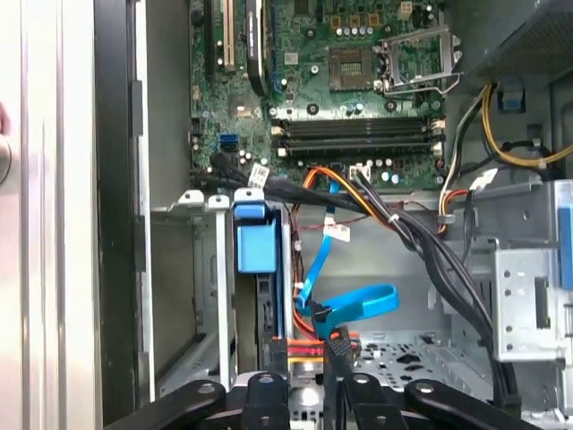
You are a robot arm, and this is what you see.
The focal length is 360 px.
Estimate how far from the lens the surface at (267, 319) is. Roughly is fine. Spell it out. twenty-one centimetres
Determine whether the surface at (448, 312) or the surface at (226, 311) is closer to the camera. the surface at (226, 311)
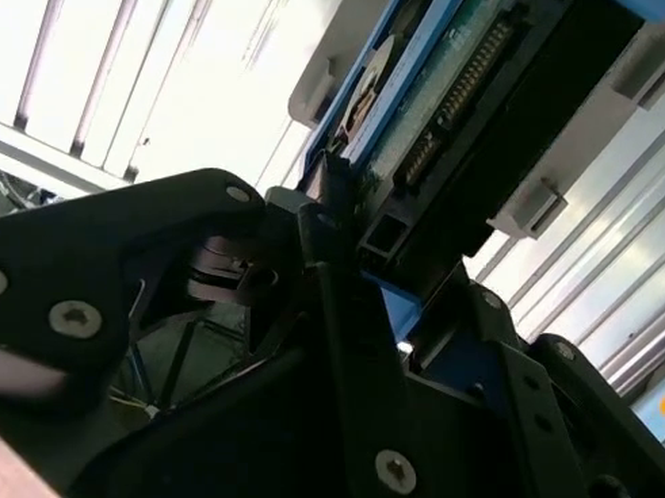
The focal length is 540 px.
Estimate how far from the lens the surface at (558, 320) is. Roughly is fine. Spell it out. forty-six centimetres
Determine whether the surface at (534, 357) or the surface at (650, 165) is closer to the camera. the surface at (534, 357)
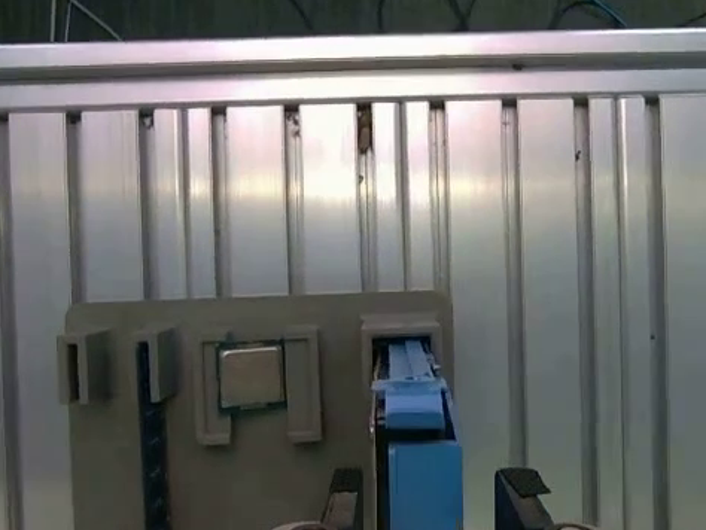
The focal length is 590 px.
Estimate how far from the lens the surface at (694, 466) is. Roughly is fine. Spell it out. thirty-two centimetres
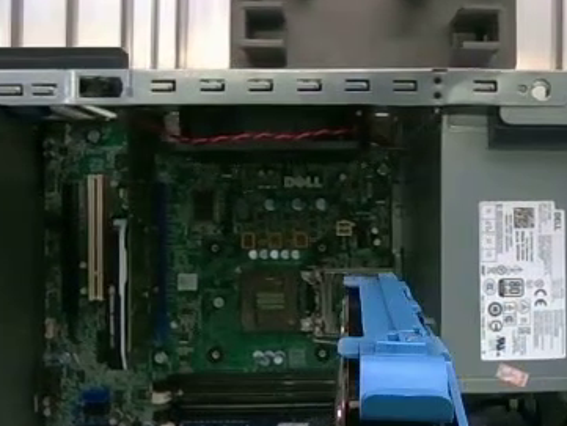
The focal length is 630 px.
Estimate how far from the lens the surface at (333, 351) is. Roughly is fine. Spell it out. forty-four centimetres
